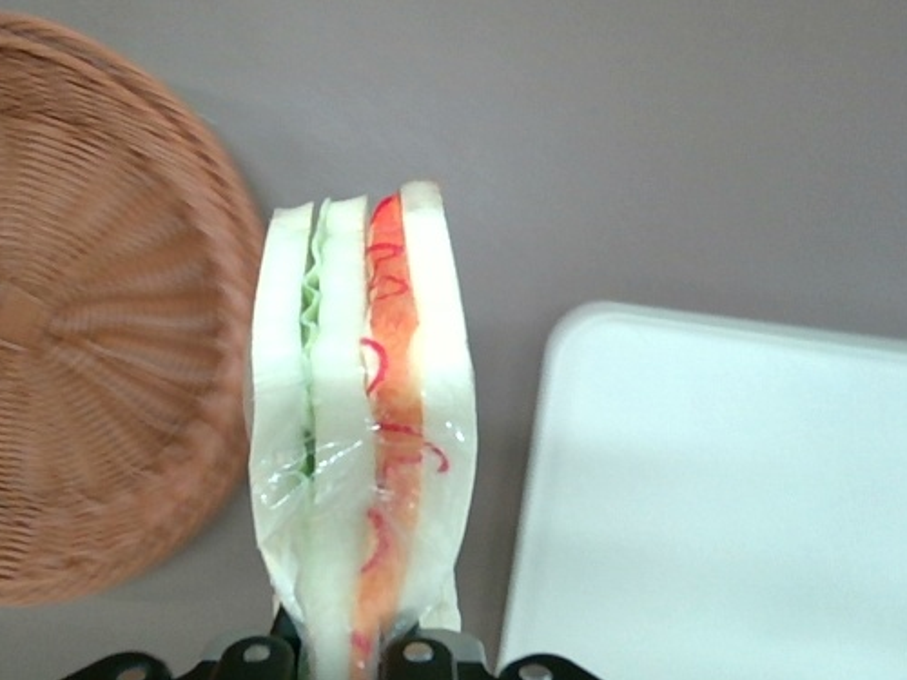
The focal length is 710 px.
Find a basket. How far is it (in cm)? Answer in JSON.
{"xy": [46, 231], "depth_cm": 38.1}
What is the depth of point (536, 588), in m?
0.425
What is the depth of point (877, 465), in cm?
42.3
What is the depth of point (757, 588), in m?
0.429
